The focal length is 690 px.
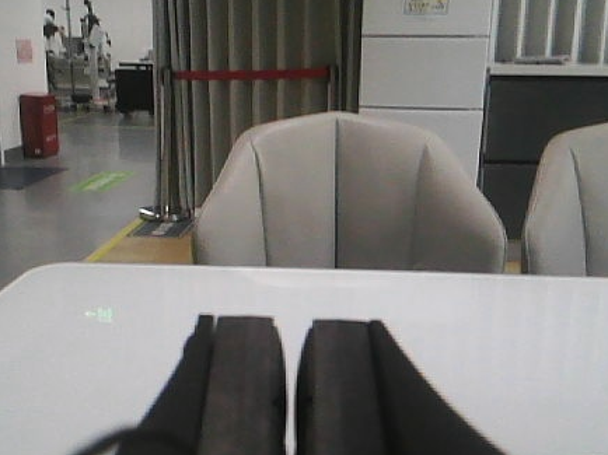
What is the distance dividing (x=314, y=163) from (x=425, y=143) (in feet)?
0.634

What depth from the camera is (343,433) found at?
8.6 centimetres

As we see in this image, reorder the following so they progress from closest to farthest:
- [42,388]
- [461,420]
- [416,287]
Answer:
[461,420] → [42,388] → [416,287]

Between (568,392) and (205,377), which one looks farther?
(568,392)

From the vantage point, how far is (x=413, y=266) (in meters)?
1.166

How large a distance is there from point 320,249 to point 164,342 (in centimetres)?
54.5

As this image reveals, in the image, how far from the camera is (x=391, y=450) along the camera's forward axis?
81mm

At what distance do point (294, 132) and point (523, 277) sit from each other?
488mm

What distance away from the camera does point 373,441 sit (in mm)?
85

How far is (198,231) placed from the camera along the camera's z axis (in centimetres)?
108.7

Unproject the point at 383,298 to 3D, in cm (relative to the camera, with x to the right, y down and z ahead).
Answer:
(9.4, 8.5, 82.2)

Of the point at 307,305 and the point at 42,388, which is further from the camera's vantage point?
the point at 307,305

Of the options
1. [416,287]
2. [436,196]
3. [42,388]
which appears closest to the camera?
[42,388]

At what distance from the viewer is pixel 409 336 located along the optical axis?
0.712m

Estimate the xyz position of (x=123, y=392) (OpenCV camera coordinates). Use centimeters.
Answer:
(-15.4, 14.1, 59.1)

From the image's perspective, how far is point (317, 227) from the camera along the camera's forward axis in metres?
1.197

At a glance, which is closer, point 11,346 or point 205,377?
point 205,377

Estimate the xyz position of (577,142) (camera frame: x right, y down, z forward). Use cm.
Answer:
(47.5, -14.9, 120.3)

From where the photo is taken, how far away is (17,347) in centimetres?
66.0

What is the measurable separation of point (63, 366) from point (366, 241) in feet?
2.158

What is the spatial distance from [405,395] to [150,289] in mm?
776

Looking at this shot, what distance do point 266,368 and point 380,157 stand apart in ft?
3.642

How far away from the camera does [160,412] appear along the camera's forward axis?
0.086m
